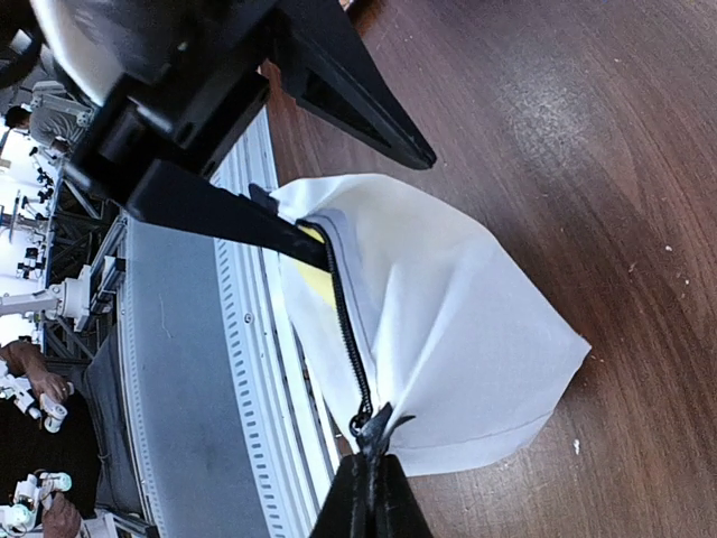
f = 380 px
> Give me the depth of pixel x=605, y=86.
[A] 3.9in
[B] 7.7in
[B]
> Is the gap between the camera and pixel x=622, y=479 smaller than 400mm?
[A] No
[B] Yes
[B]
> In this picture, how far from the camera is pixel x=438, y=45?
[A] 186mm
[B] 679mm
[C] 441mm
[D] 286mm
[D]
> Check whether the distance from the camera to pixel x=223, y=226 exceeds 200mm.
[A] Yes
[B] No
[B]
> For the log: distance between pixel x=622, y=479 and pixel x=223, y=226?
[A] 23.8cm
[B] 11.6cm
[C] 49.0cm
[A]
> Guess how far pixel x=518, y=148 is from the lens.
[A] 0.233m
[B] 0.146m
[A]
